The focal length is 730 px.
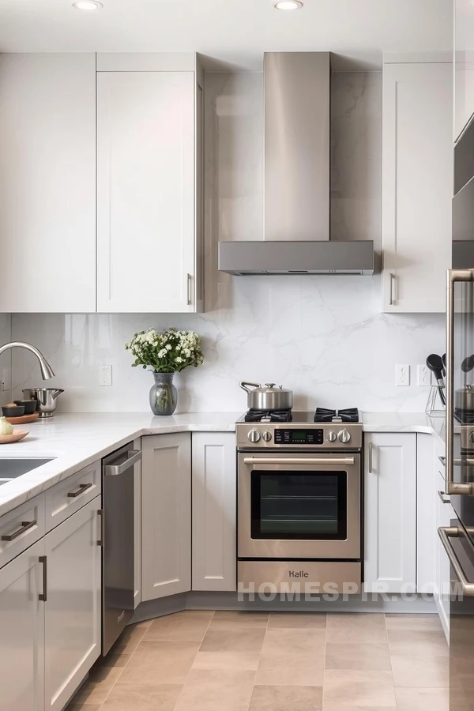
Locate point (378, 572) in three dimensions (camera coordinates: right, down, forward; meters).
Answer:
(0.66, 1.02, 3.45)

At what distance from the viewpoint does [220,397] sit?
3990 mm

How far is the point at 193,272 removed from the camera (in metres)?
3.63

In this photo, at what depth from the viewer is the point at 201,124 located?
385 cm

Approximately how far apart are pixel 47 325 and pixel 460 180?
9.05ft

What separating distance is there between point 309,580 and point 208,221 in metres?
1.92

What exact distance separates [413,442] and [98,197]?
193 cm

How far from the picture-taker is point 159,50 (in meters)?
3.58

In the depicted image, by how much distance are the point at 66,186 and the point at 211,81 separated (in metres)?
0.99

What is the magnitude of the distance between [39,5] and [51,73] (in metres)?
0.57

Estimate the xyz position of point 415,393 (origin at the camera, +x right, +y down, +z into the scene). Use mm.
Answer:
(951, 200, 3902)

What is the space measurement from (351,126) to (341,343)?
1148 millimetres

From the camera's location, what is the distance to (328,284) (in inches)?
155

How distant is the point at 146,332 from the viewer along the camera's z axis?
378 centimetres

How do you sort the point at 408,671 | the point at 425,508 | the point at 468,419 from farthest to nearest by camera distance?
the point at 425,508, the point at 408,671, the point at 468,419

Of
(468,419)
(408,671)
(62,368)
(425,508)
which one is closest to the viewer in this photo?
(468,419)

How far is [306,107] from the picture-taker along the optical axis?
11.9 feet

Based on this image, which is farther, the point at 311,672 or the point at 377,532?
the point at 377,532

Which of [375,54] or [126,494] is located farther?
[375,54]

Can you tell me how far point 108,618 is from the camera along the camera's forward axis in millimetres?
2805

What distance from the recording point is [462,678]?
5.76 ft

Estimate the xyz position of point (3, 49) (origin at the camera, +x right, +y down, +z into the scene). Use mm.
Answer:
(-1134, -1487, 3551)

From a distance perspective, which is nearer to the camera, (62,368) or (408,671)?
(408,671)
